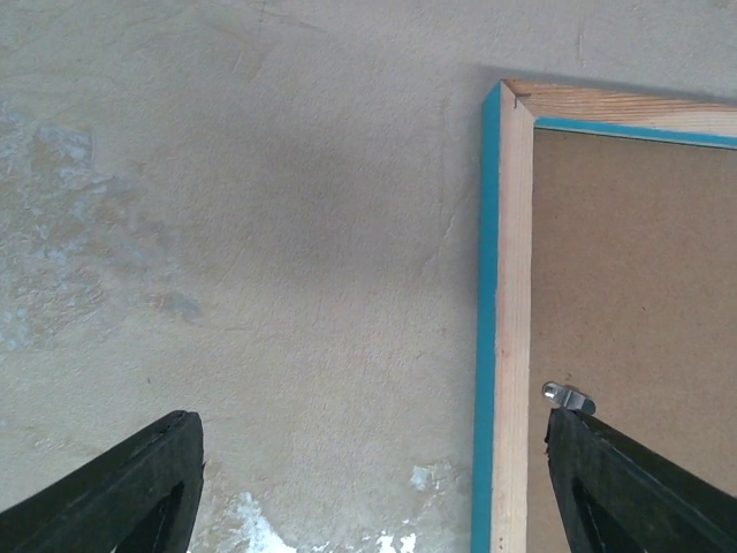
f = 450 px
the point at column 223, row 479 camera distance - 177 mm.
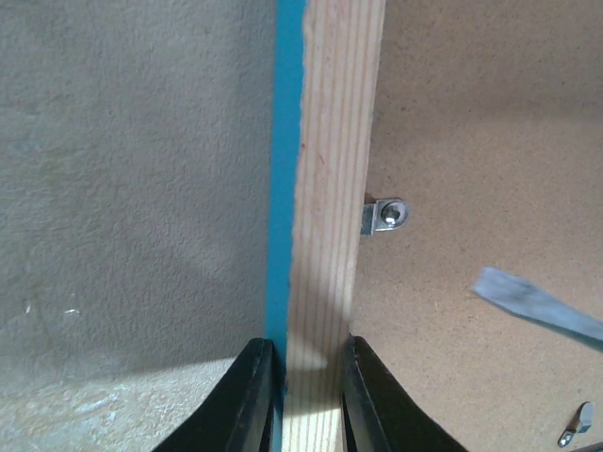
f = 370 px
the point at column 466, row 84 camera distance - 86 mm.
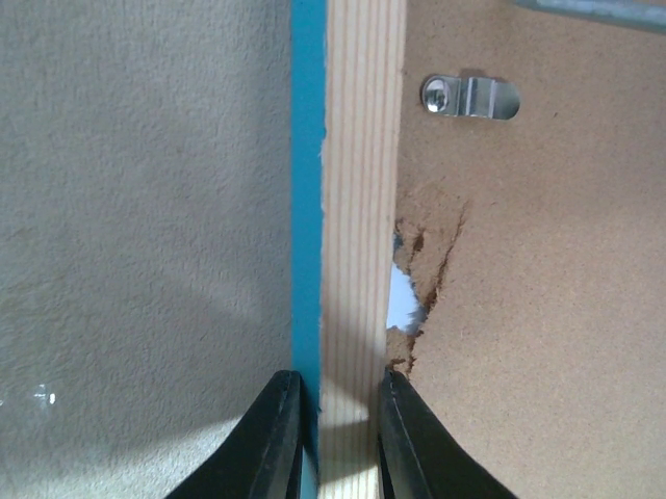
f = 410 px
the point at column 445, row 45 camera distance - 94 mm.
